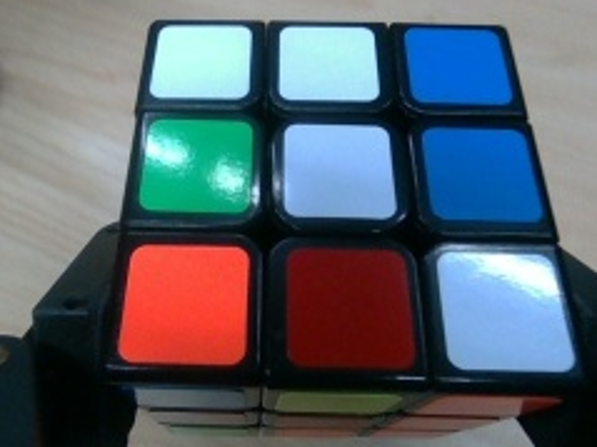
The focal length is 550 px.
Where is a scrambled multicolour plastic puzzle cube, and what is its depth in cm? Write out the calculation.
Position in the image: (343, 300)
Edge pixels: (120, 225), (555, 233)
Span in pixels = sqrt((555 - 120)**2 + (233 - 225)**2) = 435 px
True span ~ 5.9 cm
Depth = focal length * true span / span in pixels = 550 * 5.9 / 435 = 7.5 cm
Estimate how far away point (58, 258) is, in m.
0.191
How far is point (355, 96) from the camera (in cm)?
8.3
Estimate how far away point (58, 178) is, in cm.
20.9
